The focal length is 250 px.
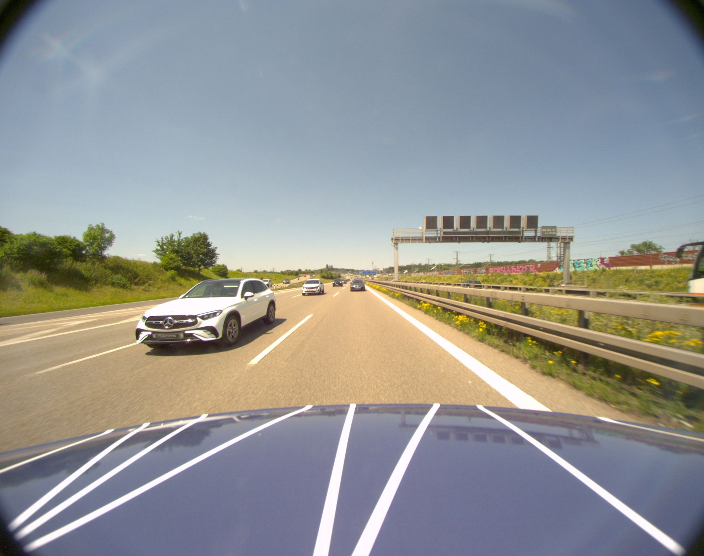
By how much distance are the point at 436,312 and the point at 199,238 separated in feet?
163

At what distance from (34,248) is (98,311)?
481 inches

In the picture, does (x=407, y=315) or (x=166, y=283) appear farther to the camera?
(x=166, y=283)

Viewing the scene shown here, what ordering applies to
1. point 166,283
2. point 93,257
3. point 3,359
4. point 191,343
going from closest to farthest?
point 191,343 → point 3,359 → point 93,257 → point 166,283

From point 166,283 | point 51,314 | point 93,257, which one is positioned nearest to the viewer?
point 51,314

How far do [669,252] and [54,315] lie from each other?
5729 cm

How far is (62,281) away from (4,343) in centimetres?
2195

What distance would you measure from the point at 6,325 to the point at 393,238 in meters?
27.9

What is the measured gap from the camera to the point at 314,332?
7.72 metres

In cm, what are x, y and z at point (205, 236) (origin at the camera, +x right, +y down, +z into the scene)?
(-2760, -818, 4616)

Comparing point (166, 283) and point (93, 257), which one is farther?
point (166, 283)

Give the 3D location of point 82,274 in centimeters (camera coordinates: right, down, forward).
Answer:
(-2655, -59, 2428)

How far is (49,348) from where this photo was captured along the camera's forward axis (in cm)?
679

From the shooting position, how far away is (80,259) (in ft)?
87.1

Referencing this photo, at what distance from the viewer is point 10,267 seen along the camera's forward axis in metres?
20.0

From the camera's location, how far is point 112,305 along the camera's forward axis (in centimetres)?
2065

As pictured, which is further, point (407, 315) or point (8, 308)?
point (8, 308)

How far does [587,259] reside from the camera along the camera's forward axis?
3954 cm

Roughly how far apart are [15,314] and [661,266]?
59284mm

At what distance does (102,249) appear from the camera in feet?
92.2

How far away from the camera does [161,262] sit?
38843mm

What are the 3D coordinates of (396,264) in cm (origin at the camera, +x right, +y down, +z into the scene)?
(508, -186, 2897)

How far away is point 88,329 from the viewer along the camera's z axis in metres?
9.71
